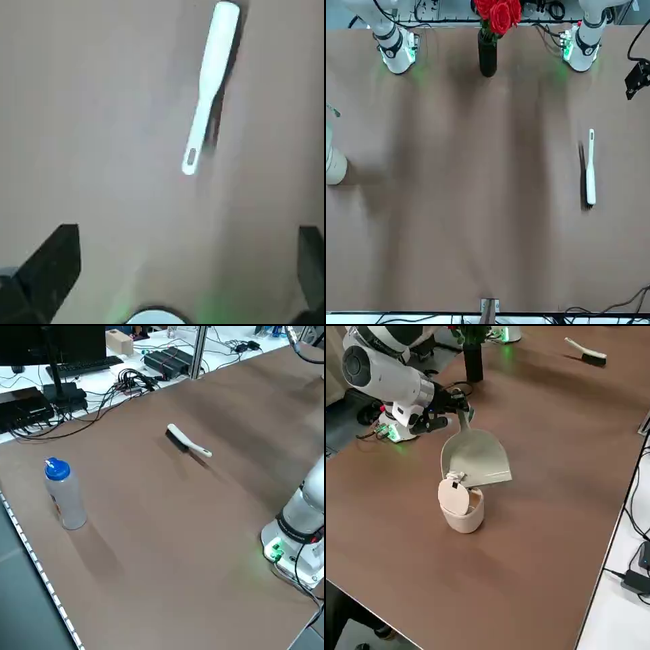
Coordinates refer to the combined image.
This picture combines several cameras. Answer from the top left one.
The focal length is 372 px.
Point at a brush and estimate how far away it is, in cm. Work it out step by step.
Location: (209, 84)
Endpoints: (186, 173), (229, 2)
Apparent size = sqrt((229 - 186)^2 + (173 - 2)^2) = 176 px
Real size ≈ 27.2 cm
Depth = focal length * real size / apparent size = 372 * 27.2 / 176 = 57.5 cm
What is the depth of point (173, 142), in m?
0.665
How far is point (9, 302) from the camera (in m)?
0.091
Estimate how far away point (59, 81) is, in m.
0.664
